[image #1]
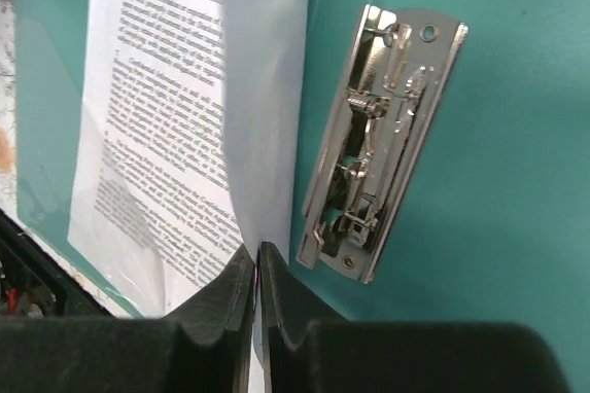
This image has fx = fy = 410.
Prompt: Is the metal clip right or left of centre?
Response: Right.

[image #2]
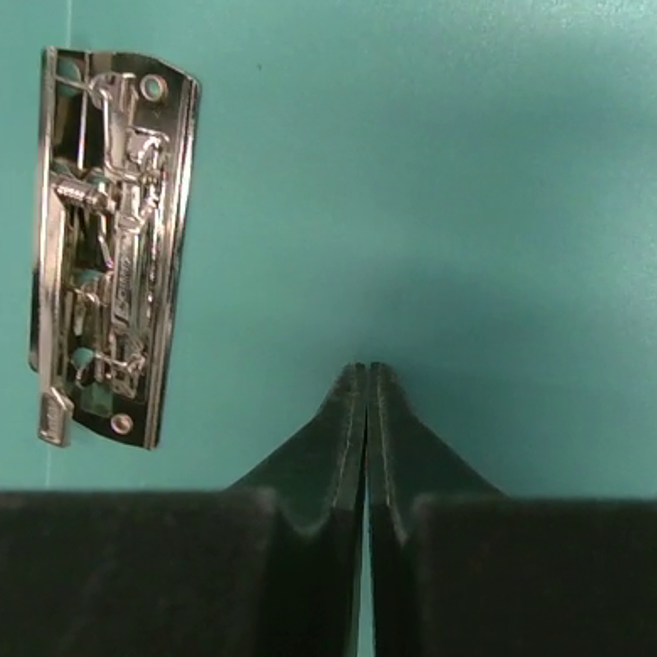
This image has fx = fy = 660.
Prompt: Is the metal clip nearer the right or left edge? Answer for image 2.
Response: Left.

